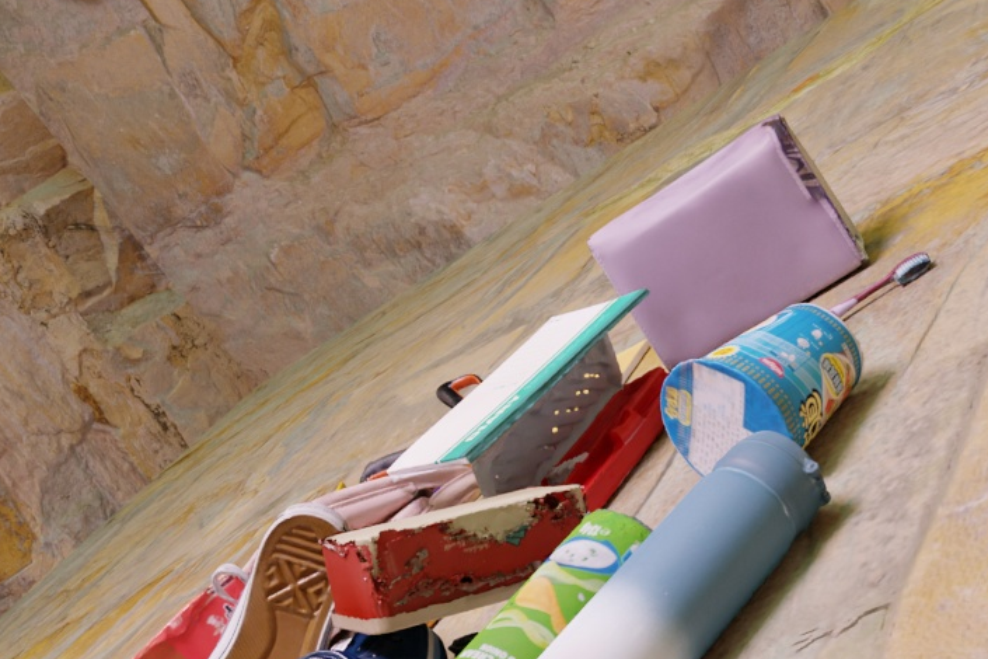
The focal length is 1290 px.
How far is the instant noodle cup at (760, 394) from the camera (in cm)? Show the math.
Edges: (671, 440), (857, 343)
True size ≈ 13.4 cm
Apparent size = sqrt((857 - 671)^2 + (440 - 343)^2) = 210 px
Distance from the camera = focal length * true size / apparent size = 1290 * 13.4 / 210 = 82.3 cm
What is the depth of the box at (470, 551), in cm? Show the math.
Edges: (327, 574), (586, 512)
True size ≈ 17.4 cm
Apparent size = sqrt((586 - 327)^2 + (574 - 512)^2) = 266 px
Distance from the camera = focal length * true size / apparent size = 1290 * 17.4 / 266 = 84.4 cm
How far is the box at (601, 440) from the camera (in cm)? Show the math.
Edges: (645, 342), (552, 486)
True size ≈ 13.6 cm
Apparent size = sqrt((645 - 552)^2 + (486 - 342)^2) = 171 px
Distance from the camera = focal length * true size / apparent size = 1290 * 13.6 / 171 = 102.6 cm
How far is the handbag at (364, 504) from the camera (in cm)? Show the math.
Edges: (235, 635), (418, 468)
True size ≈ 21.2 cm
Apparent size = sqrt((418 - 235)^2 + (635 - 468)^2) = 248 px
Distance from the camera = focal length * true size / apparent size = 1290 * 21.2 / 248 = 110.3 cm
